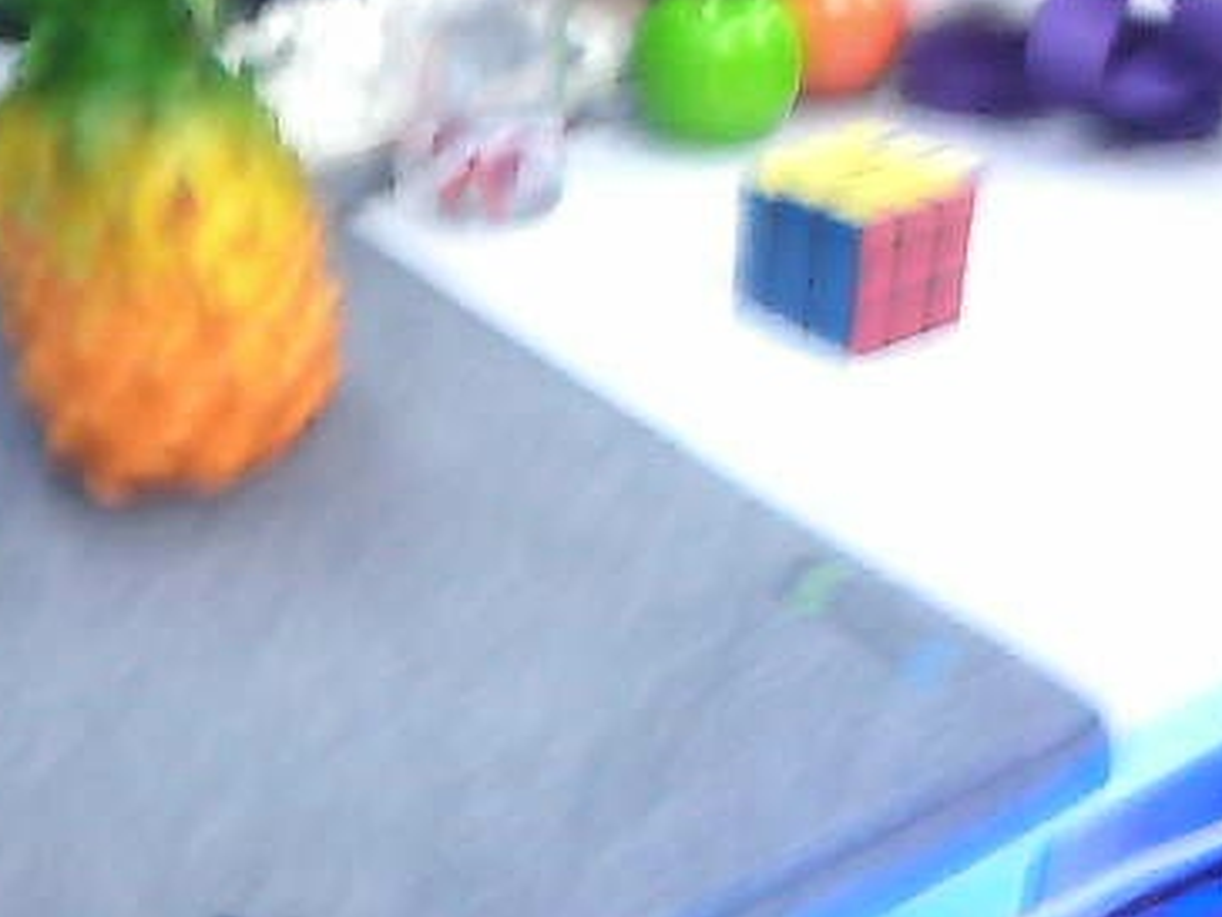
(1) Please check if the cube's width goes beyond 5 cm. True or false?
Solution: True.
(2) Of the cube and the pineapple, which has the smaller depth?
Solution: Closer: the pineapple
